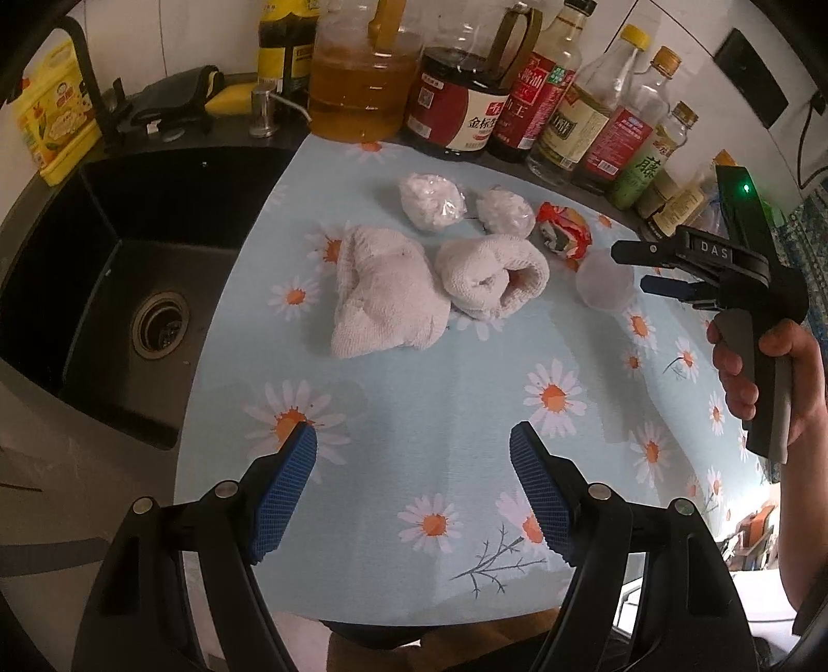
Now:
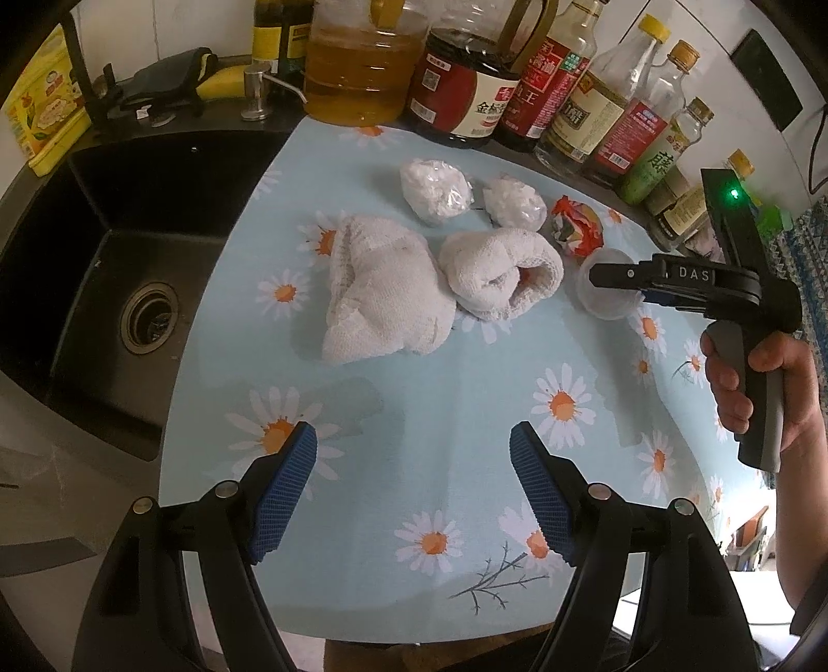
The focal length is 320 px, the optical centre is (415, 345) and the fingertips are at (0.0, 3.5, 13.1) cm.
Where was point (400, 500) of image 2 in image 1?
[402, 483]
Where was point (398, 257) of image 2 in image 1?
[398, 262]
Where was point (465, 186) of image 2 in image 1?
[458, 197]
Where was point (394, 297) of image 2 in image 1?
[395, 298]
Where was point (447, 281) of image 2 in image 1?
[442, 284]
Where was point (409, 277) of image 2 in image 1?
[407, 280]
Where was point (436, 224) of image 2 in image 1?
[432, 232]
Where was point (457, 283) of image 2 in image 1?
[450, 284]
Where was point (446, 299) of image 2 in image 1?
[441, 299]
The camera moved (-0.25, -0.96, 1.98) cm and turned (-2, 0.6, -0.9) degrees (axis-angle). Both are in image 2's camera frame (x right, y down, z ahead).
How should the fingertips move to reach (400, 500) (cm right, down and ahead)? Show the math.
Match in image 1: (402, 483)
Lens distortion: too large to triangulate
Depth ≈ 16.4 cm
Right of the camera ≈ -0.8 cm
Down from the camera ≈ 8.7 cm
From the fingertips = (right, down, depth) - fingertips = (-0.8, 8.7, 16.4) - (0.0, 3.5, 13.1) = (-0.8, 5.2, 3.3) cm
Between the fingers? no
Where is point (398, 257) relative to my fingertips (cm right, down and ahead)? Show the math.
Match in image 1: (398, 262)
Lens distortion: small
Without the rotation = (398, 262) rotated by (2, -0.6, 0.9) degrees = (396, 250)
Disparity in y = 250 - 257 = -7 px, too small to triangulate
Depth ≈ 16.4 cm
Right of the camera ≈ -0.9 cm
Down from the camera ≈ -4.7 cm
From the fingertips = (right, down, depth) - fingertips = (-0.9, -4.7, 16.4) - (0.0, 3.5, 13.1) = (-0.9, -8.2, 3.3) cm
Between the fingers? no
